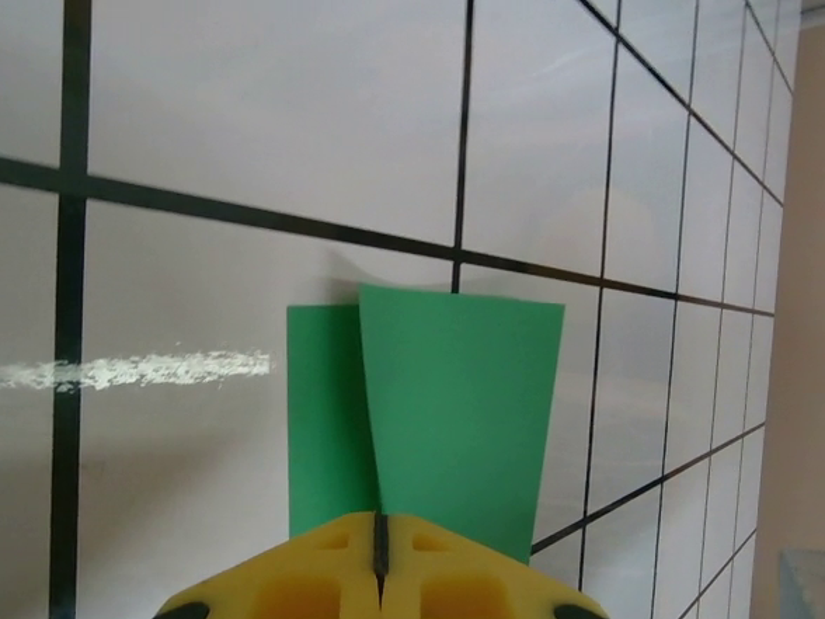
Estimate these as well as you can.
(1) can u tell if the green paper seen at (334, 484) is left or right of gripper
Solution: Pretty sure it's left.
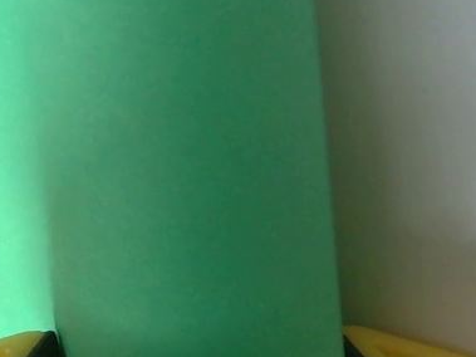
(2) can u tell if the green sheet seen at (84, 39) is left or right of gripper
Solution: Pretty sure it's left.
